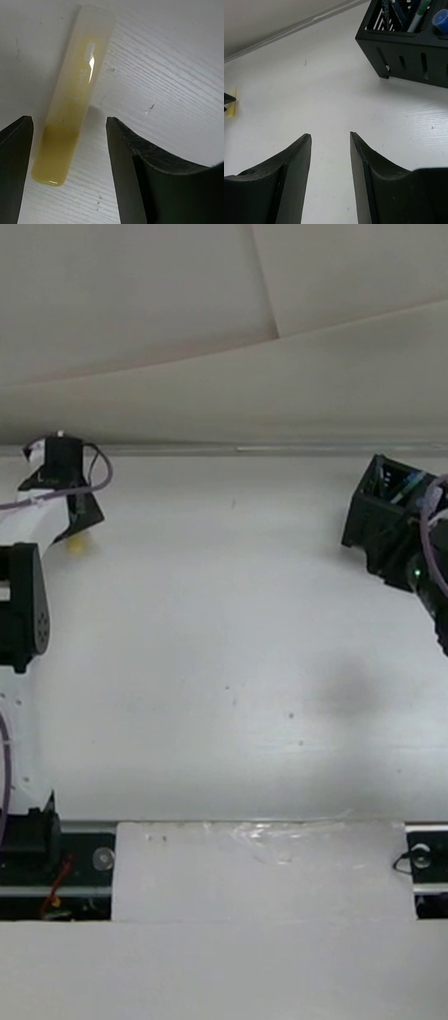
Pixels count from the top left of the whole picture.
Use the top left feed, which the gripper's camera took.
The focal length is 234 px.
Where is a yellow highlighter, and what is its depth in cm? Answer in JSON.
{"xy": [76, 87], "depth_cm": 15.6}
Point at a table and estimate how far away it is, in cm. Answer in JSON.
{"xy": [183, 69], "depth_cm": 16.0}
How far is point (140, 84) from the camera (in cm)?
16.0
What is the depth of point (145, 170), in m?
0.067
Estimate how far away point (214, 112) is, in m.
0.167
